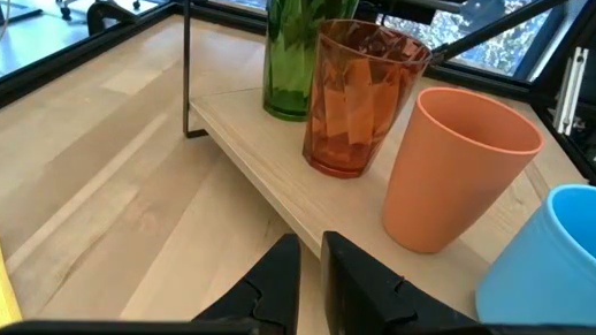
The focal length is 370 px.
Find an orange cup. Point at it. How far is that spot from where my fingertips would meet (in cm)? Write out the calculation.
Where the fingertips would meet: at (311, 252), depth ≈ 11.0 cm
Orange cup: at (472, 142), depth ≈ 20.5 cm
Ahead = object depth - fingertip depth = 20.5 - 11.0 = 9.5 cm
Right of the fingertips ≈ 9.8 cm
Down from the fingertips ≈ -4.4 cm
Straight-line distance = sqrt(ahead^2 + right^2 + down^2) = sqrt(9.5^2 + 9.8^2 + (-4.4)^2) = 14.3 cm
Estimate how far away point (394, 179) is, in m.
0.268
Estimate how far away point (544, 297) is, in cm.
18.4
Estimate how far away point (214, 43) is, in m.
0.644
